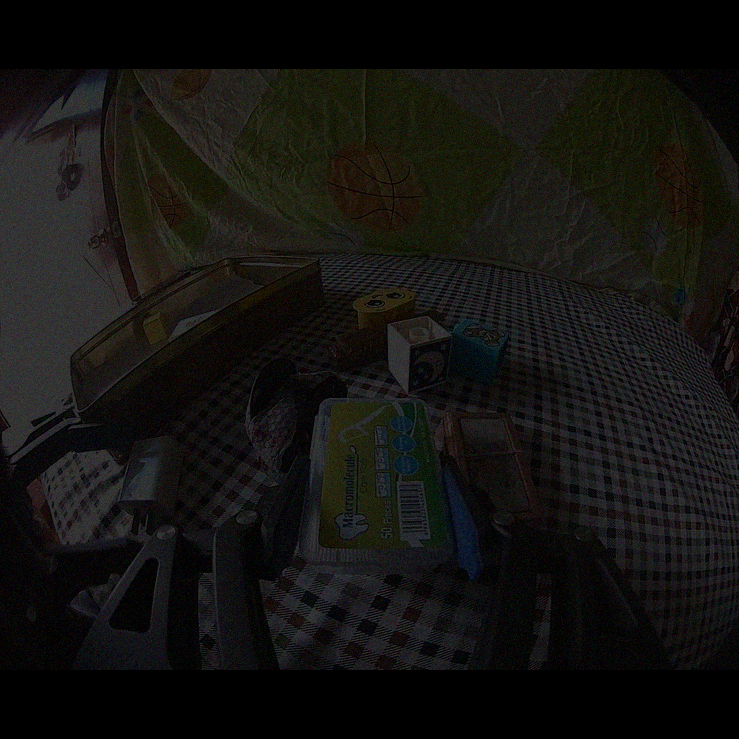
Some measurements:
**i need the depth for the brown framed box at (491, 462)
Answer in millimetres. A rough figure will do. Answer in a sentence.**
The camera sees the brown framed box at (491, 462) at a depth of 123 millimeters.

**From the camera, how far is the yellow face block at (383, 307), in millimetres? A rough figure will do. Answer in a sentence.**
Looking through the camera, the yellow face block at (383, 307) is about 233 millimeters away.

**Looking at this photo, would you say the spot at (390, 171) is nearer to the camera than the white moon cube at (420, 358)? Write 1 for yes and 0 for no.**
0

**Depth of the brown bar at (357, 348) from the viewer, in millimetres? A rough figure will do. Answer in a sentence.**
The estimated depth of the brown bar at (357, 348) from the camera is 208 millimeters.

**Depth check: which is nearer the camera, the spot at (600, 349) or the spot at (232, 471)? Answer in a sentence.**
Between the spot at (600, 349) and the spot at (232, 471), the lens is nearest to the spot at (232, 471).

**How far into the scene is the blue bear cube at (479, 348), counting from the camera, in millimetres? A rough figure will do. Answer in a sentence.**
Measured from the camera, the blue bear cube at (479, 348) is 184 millimeters away.

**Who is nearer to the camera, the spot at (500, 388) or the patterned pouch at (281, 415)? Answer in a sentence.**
Measured from the camera, the closer of the spot at (500, 388) and the patterned pouch at (281, 415) is the patterned pouch at (281, 415).

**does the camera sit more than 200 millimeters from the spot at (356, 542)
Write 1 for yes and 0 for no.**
0

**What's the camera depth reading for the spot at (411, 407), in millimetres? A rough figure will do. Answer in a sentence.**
Looking through the camera, the spot at (411, 407) is about 127 millimeters away.

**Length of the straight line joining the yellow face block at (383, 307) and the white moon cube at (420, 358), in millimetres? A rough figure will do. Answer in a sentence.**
From the yellow face block at (383, 307) to the white moon cube at (420, 358) it is 78 millimeters.

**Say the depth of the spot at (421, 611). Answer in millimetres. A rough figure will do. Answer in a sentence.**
The z-distance from the camera to the spot at (421, 611) is 83 millimeters.

